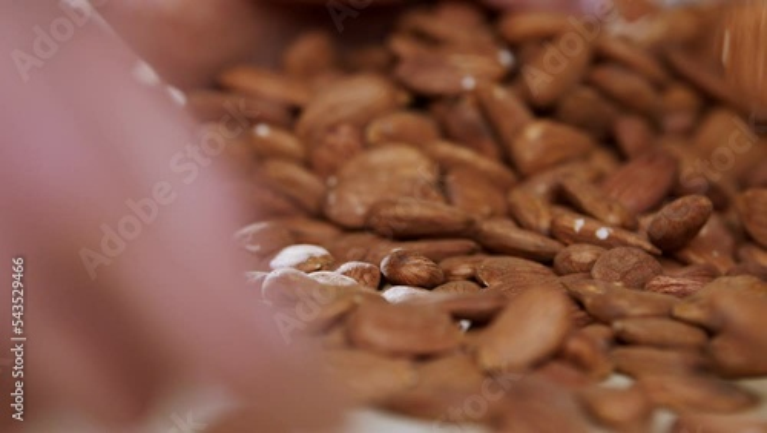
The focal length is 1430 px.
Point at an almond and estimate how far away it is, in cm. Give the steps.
Pixel: (548, 146)
Endpoints: (511, 154), (589, 137)
Size in pixels = √((589 - 511)² + (154 - 137)²) = 80 px
Real size ≈ 1.8 cm
Distance = focal length × real size / size in pixels = 1430 × 1.8 / 80 = 32.2 cm
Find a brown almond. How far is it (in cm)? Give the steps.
Pixel: (379, 183)
Endpoints: (324, 206), (433, 163)
Size in pixels = √((433 - 324)² + (206 - 163)²) = 117 px
Real size ≈ 2.5 cm
Distance = focal length × real size / size in pixels = 1430 × 2.5 / 117 = 30.6 cm
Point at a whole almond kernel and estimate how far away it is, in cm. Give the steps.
Pixel: (697, 393)
Endpoints: (640, 384), (757, 401)
Size in pixels = √((757 - 640)² + (401 - 384)²) = 118 px
Real size ≈ 1.8 cm
Distance = focal length × real size / size in pixels = 1430 × 1.8 / 118 = 21.8 cm
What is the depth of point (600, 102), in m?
0.343
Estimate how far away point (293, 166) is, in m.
0.321
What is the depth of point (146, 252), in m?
0.233
